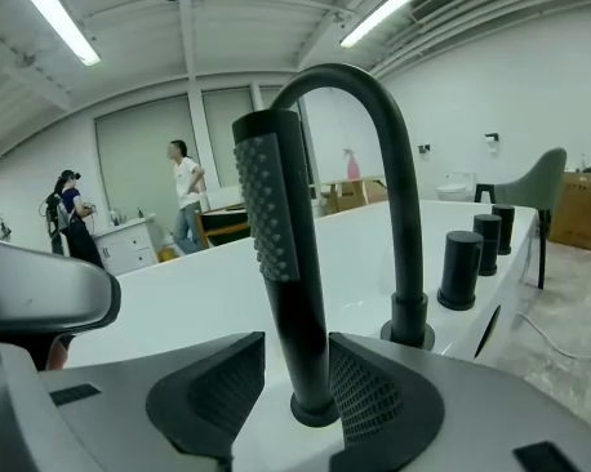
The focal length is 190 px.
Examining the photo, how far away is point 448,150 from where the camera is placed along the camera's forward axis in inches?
92.85

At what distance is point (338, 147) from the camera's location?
325.6 centimetres

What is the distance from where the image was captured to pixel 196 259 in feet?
2.248

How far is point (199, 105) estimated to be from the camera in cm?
238.7

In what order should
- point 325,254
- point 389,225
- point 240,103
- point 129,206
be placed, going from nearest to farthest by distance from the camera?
point 325,254 < point 389,225 < point 129,206 < point 240,103

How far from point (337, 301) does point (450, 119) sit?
3151 millimetres

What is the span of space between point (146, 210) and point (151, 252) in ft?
2.546

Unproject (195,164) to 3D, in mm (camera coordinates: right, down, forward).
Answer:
(-1059, -759, 1877)

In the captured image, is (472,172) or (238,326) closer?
(238,326)

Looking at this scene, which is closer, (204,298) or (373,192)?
(204,298)

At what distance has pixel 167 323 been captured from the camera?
0.638m

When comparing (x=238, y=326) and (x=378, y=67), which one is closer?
(x=238, y=326)

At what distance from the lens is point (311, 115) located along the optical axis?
3.024m

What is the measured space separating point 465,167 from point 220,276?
3328mm

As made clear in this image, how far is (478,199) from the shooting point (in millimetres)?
738

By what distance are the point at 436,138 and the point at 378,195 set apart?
4.898ft

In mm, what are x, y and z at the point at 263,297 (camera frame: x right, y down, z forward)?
(-128, 247, 762)

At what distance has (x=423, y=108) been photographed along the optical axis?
96.79 inches

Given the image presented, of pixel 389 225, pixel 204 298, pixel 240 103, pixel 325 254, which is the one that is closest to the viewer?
pixel 204 298

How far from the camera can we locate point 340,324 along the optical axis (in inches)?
31.63

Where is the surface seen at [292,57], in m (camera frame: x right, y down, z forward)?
(-0.062, -2.864, 2.490)

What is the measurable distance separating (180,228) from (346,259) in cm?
188.0

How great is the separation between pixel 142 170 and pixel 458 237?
335.6 centimetres
